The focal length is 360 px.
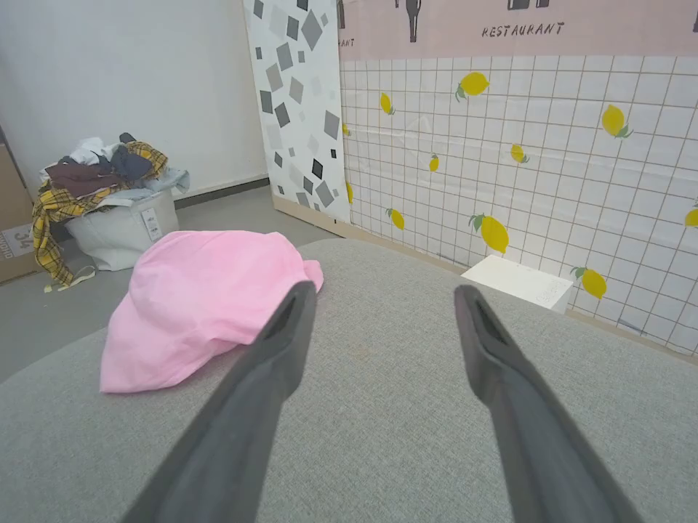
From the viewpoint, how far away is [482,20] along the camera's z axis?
760 mm

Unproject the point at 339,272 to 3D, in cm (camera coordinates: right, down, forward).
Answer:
(-1.2, 1.5, 48.8)

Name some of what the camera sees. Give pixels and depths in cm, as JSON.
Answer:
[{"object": "garment", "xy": [197, 298], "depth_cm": 35.0}]

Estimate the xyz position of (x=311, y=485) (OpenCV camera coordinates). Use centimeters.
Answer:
(-2.4, 14.6, 23.4)

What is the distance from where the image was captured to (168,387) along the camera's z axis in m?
0.326

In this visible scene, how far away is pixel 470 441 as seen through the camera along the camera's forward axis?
248 millimetres

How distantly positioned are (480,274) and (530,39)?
1.704 feet

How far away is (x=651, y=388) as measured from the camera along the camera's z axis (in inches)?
10.93

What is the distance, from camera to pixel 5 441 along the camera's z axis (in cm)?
30.1

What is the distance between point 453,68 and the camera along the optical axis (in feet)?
2.794

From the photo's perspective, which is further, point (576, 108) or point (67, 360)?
point (576, 108)

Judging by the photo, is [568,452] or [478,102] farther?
[478,102]

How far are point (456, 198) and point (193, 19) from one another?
148.3 centimetres

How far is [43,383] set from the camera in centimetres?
35.8

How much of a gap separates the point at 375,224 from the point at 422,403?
3.347 feet

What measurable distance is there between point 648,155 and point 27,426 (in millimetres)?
952

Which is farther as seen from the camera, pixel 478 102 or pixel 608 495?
pixel 478 102

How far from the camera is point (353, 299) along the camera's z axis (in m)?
0.421
